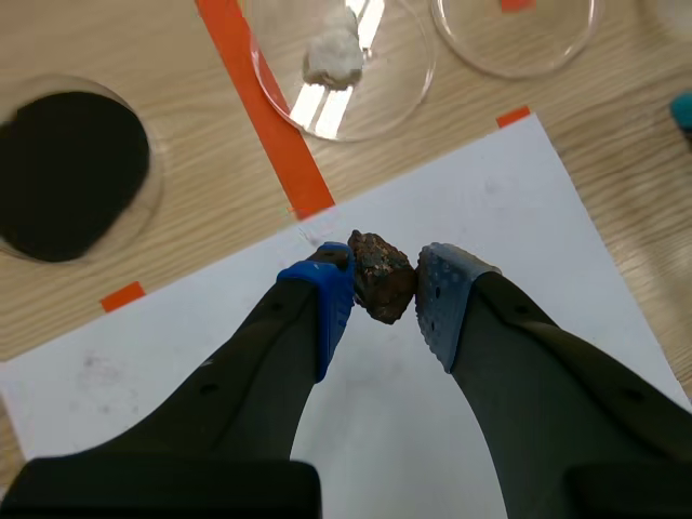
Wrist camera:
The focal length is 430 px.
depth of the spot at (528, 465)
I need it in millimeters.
92
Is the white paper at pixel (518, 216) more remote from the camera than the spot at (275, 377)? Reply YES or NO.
YES.
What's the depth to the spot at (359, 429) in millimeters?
202
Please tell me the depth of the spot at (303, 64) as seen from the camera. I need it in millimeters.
215
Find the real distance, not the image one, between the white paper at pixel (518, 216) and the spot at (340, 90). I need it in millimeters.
111
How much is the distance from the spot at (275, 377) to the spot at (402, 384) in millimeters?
126
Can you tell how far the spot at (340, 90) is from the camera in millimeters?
215
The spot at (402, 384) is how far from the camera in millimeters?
206
